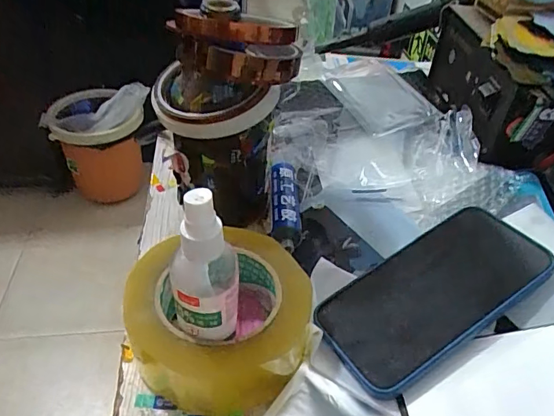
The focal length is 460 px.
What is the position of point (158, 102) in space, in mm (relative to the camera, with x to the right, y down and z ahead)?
(-86, -76, 335)

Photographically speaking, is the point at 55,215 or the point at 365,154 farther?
the point at 55,215

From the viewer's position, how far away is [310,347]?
31.1 cm

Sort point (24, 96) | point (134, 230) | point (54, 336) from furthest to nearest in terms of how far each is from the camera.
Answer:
point (134, 230) > point (24, 96) > point (54, 336)

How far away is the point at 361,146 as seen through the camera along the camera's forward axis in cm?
45.5

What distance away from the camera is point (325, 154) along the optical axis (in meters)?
0.448

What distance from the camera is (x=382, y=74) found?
0.509 metres

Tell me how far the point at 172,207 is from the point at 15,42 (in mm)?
1111

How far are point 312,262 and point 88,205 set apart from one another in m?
1.318

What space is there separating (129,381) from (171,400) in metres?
0.031

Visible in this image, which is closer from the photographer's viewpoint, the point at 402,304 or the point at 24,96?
the point at 402,304

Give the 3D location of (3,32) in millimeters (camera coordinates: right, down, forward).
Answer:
(-728, -466, 1242)

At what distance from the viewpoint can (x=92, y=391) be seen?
3.442 feet

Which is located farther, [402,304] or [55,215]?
[55,215]

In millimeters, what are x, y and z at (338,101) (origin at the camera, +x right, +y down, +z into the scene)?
(65, -112, 485)

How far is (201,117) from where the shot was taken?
32.1 cm

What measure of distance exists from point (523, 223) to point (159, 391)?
0.293 metres

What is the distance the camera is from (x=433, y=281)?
32.7cm

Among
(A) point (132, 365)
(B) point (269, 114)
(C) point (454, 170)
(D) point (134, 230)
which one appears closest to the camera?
(A) point (132, 365)

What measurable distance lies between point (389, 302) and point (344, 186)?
0.135m

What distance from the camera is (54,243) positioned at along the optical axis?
1.447m

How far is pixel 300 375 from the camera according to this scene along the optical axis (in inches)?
11.72

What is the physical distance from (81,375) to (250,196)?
90.4 cm
